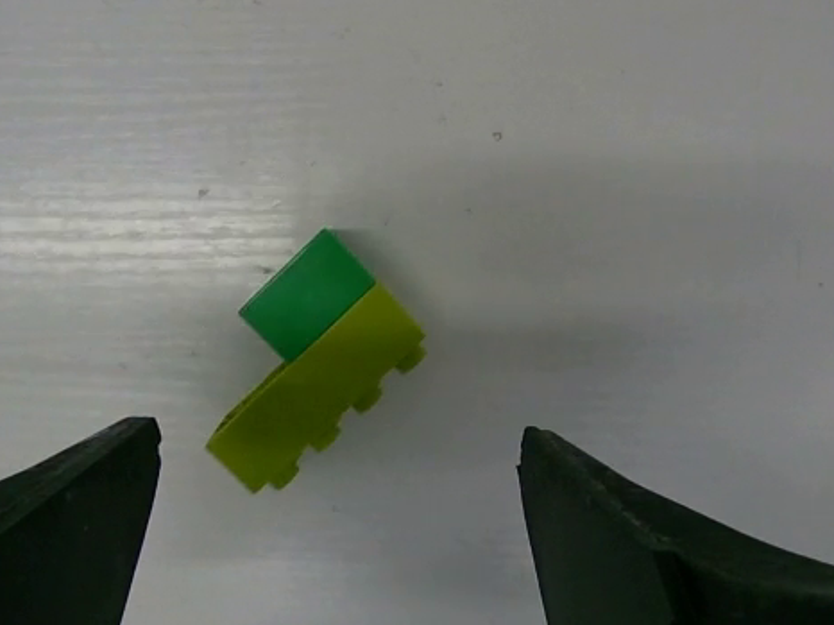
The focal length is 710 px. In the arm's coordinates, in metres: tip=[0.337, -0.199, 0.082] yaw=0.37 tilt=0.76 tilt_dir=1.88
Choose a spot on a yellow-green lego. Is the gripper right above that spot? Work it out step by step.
Yellow-green lego: at (289, 416)
Spot straight below the gripper: (333, 407)
Gap right in the image: about -0.012 m
Gap up in the image: about -0.003 m
Image right, in the arm's axes = (cos(yaw), sin(yaw)) = (cos(0.37), sin(0.37)) = (0.932, 0.362)
Image up, in the arm's axes = (-sin(yaw), cos(yaw)) = (-0.362, 0.932)
Move = gap right * image right + gap up * image up = -0.012 * (0.932, 0.362) + (-0.003) * (-0.362, 0.932) = (-0.010, -0.007) m
New position = tip + move = (0.337, -0.199) + (-0.010, -0.007) = (0.327, -0.206) m
Distance to move = sqrt((-0.010)^2 + (-0.007)^2) = 0.012 m
Lined up (within 0.02 m)? 0.012 < 0.02, so yes
